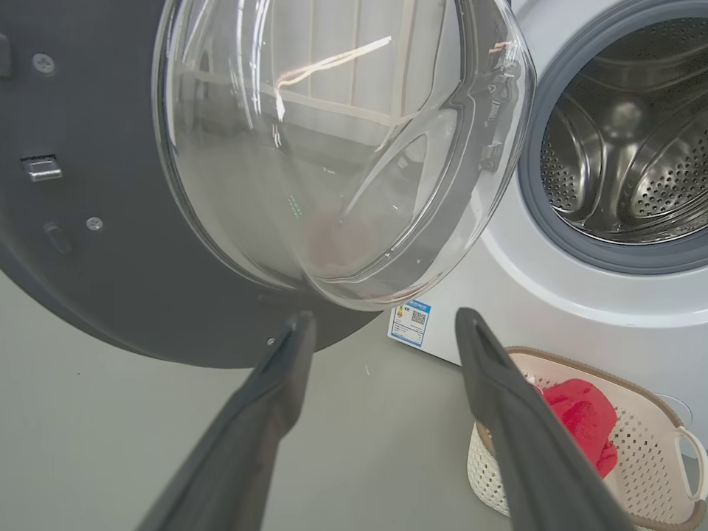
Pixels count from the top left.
The camera depth at the spot at pixel 133,254 is 213 mm.
In this image, the depth of the spot at pixel 54,434 is roughly 513 mm.
From the camera's viewpoint, the closer of the spot at pixel 96,435 and the spot at pixel 176,177 is the spot at pixel 176,177.
In the comparison between the spot at pixel 176,244 and the spot at pixel 87,71, the closer to the camera is the spot at pixel 87,71.
Along the camera's viewing axis, the spot at pixel 212,203 is 225 mm out.
The segment joining the spot at pixel 87,71 and the spot at pixel 176,244 has a length of 92 mm.
distance from the spot at pixel 176,177 to the spot at pixel 212,203 is roughly 24 mm
